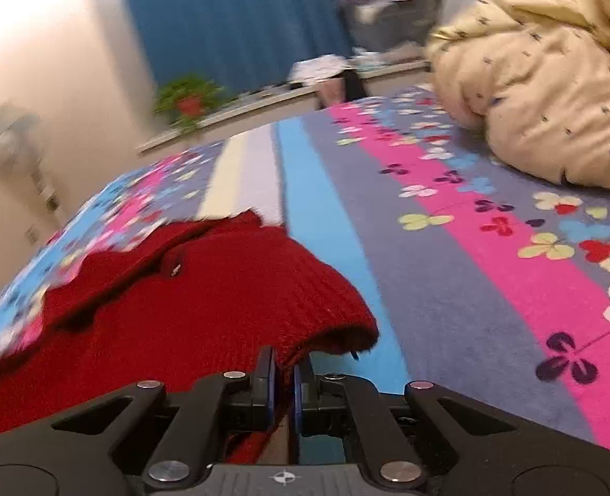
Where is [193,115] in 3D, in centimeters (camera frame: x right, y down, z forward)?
(-64.2, -77.4, 213.9)

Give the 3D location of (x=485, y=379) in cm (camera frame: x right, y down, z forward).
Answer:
(15.6, 11.0, 29.8)

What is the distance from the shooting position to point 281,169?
999 millimetres

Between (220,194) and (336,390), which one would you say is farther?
(220,194)

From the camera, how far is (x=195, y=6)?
89.51 inches

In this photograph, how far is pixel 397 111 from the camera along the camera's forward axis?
126.6cm

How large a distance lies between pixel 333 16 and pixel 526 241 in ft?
8.072

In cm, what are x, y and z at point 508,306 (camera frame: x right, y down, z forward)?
(21.1, 5.8, 36.7)

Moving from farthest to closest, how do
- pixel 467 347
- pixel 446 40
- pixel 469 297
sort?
pixel 446 40 → pixel 469 297 → pixel 467 347

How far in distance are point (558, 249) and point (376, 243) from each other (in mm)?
254

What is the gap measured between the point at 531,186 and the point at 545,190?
1.19 inches

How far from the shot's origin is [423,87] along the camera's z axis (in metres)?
1.542

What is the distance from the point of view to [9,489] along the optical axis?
0.040m

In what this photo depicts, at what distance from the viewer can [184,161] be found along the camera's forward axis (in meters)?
1.467

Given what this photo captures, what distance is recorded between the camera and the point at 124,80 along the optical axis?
2.005m

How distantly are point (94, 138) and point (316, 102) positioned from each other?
4.209 ft

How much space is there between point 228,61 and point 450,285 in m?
2.545

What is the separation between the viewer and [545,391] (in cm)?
26.5

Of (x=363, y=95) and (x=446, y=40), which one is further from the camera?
(x=363, y=95)

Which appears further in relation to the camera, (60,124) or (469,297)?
(60,124)

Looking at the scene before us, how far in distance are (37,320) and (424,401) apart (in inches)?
31.23

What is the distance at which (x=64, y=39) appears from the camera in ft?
5.598

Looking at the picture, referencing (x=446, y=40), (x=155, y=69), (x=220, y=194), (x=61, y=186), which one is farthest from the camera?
(x=155, y=69)
